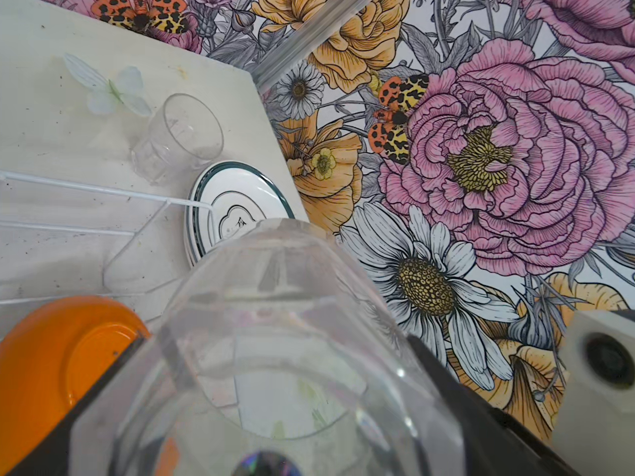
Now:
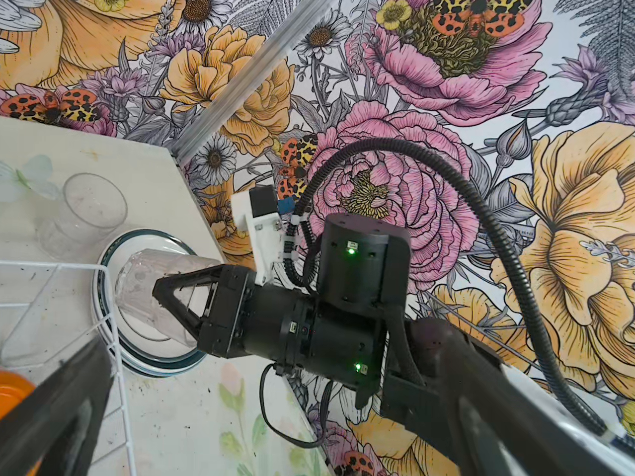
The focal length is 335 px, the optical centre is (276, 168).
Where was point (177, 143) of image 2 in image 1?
[258, 68]
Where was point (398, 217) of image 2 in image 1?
[520, 187]
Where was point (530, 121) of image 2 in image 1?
out of view
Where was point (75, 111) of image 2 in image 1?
[164, 19]
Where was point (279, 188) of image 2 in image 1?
[370, 133]
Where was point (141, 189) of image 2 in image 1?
[225, 115]
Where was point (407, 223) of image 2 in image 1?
[531, 196]
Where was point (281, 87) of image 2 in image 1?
[391, 12]
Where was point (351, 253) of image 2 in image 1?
moved
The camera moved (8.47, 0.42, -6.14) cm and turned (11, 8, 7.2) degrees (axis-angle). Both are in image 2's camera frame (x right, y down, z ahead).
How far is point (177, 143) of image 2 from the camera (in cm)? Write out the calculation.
Match in image 1: (258, 68)
Lens distortion: small, but non-square pixels can throw off triangulation
Estimated depth ≈ 84.8 cm
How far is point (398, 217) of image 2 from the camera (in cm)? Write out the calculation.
Match in image 1: (520, 187)
Lens distortion: small
Corrected for the turn = (520, 187) rotated by (-11, -8, -7.2) degrees = (463, 222)
Shift in x = 463 − 398 = 65 px
Pixels from centre = 463 − 276 = 187 px
Depth = (focal length × move right − pixels from centre × move ahead) / shift = (335 × 8.47 − 187 × (-6.14)) / 65 = (2837.45 − (-1148.18)) / 65 = 3985.63 / 65 = 61.3 cm
